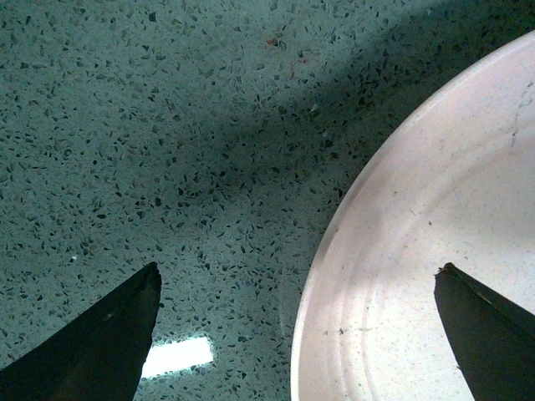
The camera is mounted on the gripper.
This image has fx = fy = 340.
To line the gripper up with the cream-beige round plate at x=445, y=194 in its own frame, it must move one centimetre up.
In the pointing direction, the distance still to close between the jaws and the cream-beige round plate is three centimetres.
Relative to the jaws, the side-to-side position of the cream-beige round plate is six centimetres right.
